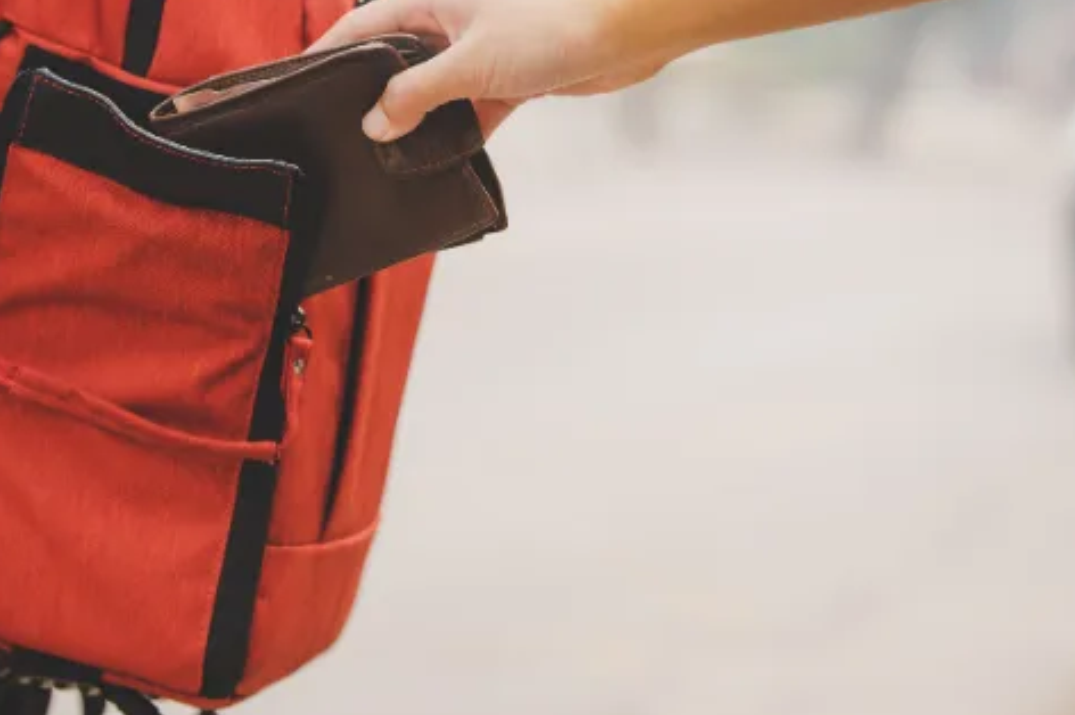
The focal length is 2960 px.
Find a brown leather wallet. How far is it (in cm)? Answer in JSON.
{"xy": [342, 158], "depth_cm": 118.0}
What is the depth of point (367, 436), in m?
1.261
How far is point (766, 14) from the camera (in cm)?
114.7
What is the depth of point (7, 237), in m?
1.172
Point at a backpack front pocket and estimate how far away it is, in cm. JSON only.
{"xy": [94, 404], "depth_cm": 117.3}
